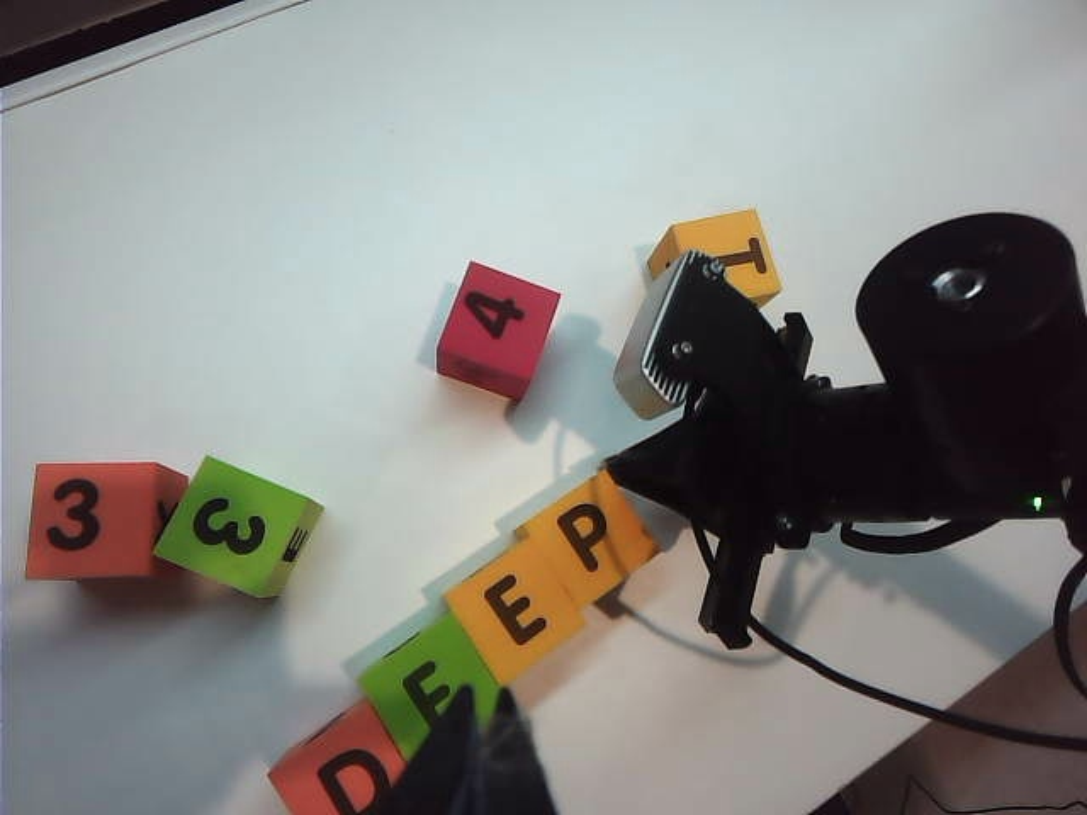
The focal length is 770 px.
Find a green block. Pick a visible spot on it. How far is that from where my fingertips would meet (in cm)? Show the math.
Where the fingertips would meet: at (482, 718), depth ≈ 9.5 cm
Green block: at (240, 527), depth ≈ 35.2 cm
Ahead = object depth − fingertip depth = 35.2 − 9.5 = 25.7 cm
Right of the fingertips ≈ -13.5 cm
Down from the fingertips ≈ 1.6 cm
Distance = √(ahead² + right² + down²) = √(25.7² + (-13.5)² + 1.6²) = 29.1 cm
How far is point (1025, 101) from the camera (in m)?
0.540
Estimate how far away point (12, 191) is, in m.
0.418
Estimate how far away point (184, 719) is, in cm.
37.8
